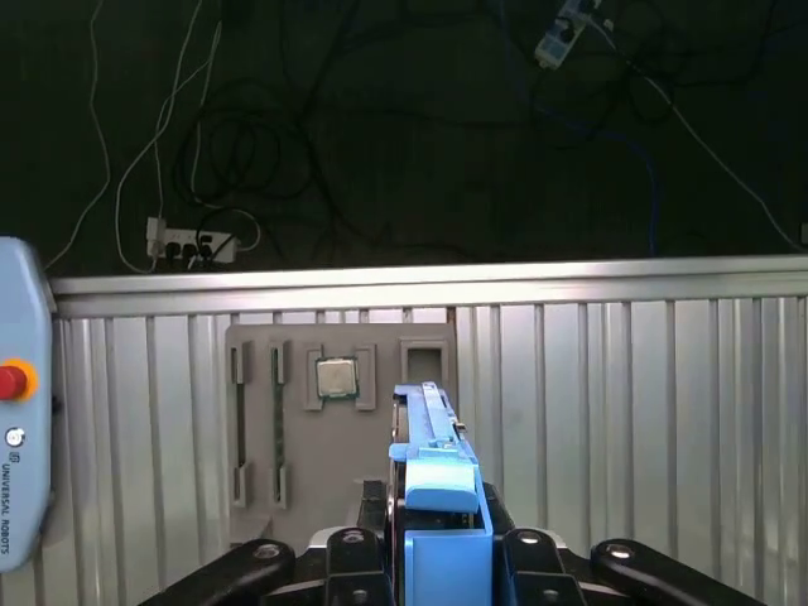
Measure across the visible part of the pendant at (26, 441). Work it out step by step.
True span ~ 28.0 cm
Edge pixels: (26, 244), (26, 561)
Span in pixels = 561 - 244 = 317 px
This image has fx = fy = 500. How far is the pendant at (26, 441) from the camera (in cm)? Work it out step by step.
Depth = focal length * true span / span in pixels = 500 * 28.0 / 317 = 44.2 cm
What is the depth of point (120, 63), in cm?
130.3
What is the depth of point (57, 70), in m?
1.31
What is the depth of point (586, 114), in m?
1.27
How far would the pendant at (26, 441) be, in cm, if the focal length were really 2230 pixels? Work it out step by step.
Depth = focal length * true span / span in pixels = 2230 * 28.0 / 317 = 197.0 cm
